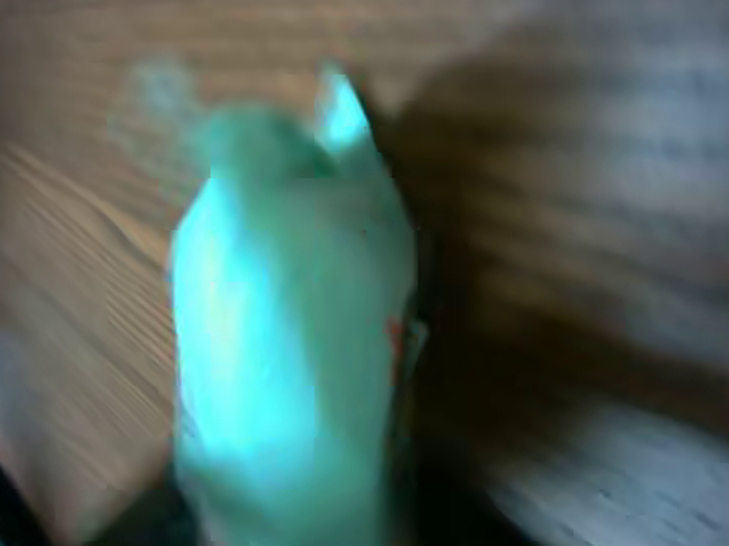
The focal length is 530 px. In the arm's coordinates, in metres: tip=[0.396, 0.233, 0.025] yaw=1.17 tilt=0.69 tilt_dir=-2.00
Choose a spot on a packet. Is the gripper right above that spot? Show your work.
Packet: pixel (281, 344)
Spot straight below the gripper: (308, 453)
Error right in the picture ~ 0.001 m
Error up in the picture ~ 0.028 m
Picture right, in the arm's axes = (cos(yaw), sin(yaw)) = (cos(1.17), sin(1.17)) = (0.390, 0.921)
Picture up, in the arm's axes = (-sin(yaw), cos(yaw)) = (-0.921, 0.390)
Move = error right * picture right + error up * picture up = 0.001 * (0.390, 0.921) + 0.028 * (-0.921, 0.390) = (-0.025, 0.012) m
Goal = tip + move = (0.396, 0.233) + (-0.025, 0.012) = (0.371, 0.245) m
Length of the move = sqrt((-0.025)**2 + 0.012**2) = 0.028 m
Lined up (within 0.02 m)? 0.028 >= 0.02, so no
